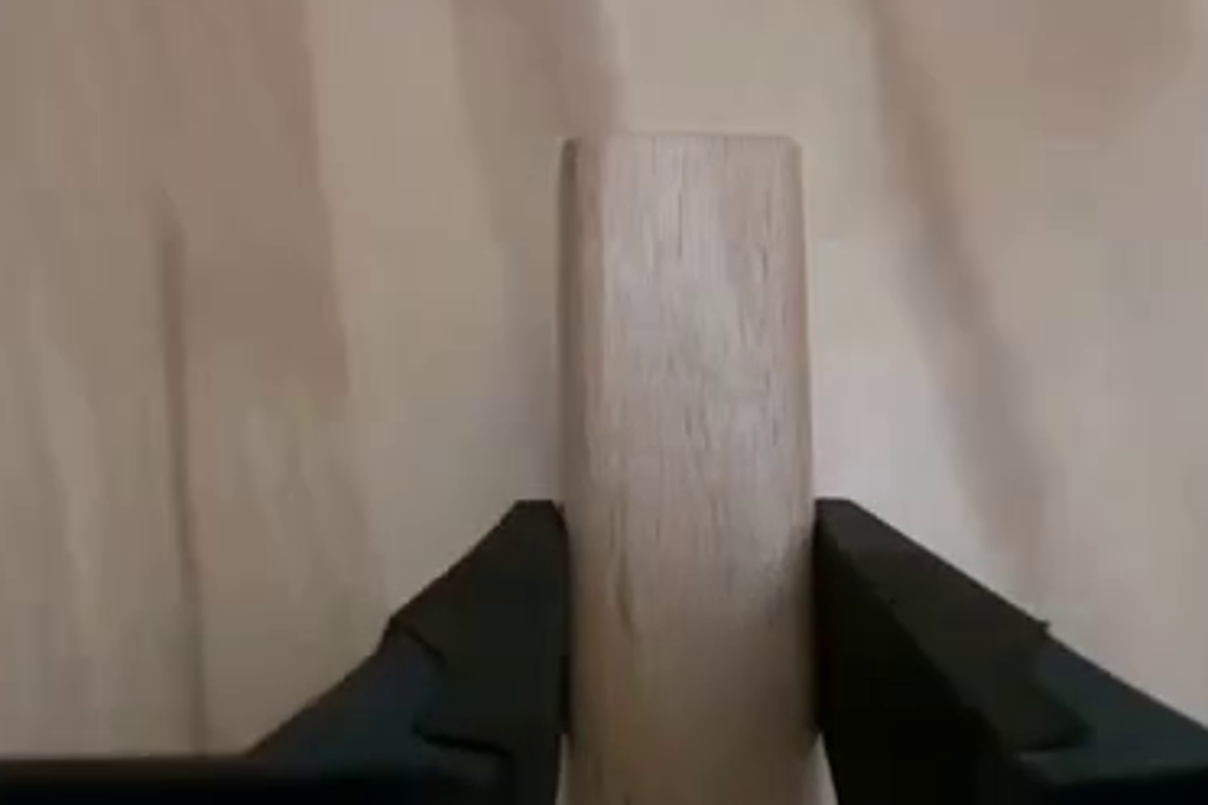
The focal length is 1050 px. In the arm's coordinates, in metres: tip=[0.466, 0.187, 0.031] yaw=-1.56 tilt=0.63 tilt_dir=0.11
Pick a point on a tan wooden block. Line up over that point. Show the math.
Tan wooden block: at (683, 520)
Spot straight below the gripper: (685, 540)
Offset right in the image ≈ 0.000 m
Offset up in the image ≈ 0.000 m
Image right, in the arm's axes = (cos(yaw), sin(yaw)) = (cos(-1.56), sin(-1.56)) = (0.011, -1.000)
Image up, in the arm's axes = (-sin(yaw), cos(yaw)) = (1.000, 0.011)
Move = offset right × image right + offset up × image up = 0.000 × (0.011, -1.000) + 0.000 × (1.000, 0.011) = (0.000, 0.000) m
Goal = tip + move = (0.466, 0.187) + (0.000, 0.000) = (0.466, 0.187) m
Length of the move = √(0.000² + 0.000²) = 0.000 m
Lined up before the move (within 0.02 m)? 0.000 < 0.02, so yes
